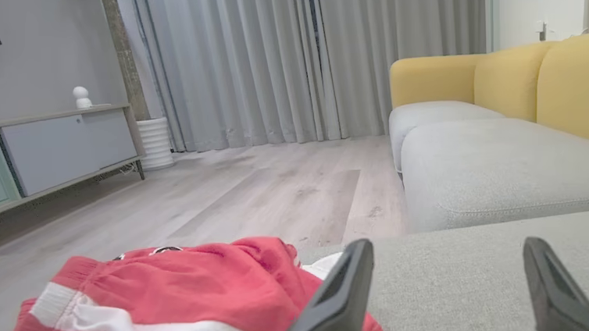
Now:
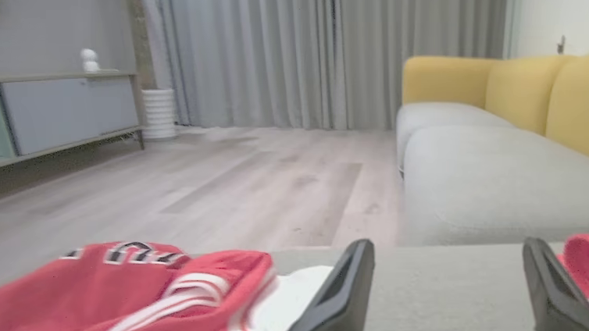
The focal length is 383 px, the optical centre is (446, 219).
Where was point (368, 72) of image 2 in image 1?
[355, 80]
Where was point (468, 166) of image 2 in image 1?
[464, 157]
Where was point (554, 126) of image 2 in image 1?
[544, 111]
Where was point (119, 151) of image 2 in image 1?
[119, 183]
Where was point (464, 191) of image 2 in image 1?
[463, 180]
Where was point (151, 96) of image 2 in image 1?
[145, 126]
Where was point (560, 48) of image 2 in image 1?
[542, 35]
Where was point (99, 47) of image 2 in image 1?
[89, 83]
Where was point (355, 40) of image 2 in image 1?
[339, 51]
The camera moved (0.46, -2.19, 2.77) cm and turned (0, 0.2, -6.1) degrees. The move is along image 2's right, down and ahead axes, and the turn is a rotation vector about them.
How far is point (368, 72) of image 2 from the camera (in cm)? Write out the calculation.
Match in image 1: (355, 80)
Lens distortion: small
Without the rotation = (355, 80) rotated by (0, -0.2, 6.1) degrees = (369, 71)
Disparity in x = 369 - 368 = 1 px, too small to triangulate
Depth by eye ≈ 352.6 cm
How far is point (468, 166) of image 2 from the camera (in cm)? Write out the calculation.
Match in image 1: (464, 157)
Lens distortion: small
Without the rotation = (464, 157) rotated by (0, -0.2, 6.1) degrees = (469, 159)
Disparity in y = 159 - 166 = -7 px, too small to triangulate
Depth by eye ≈ 91.4 cm
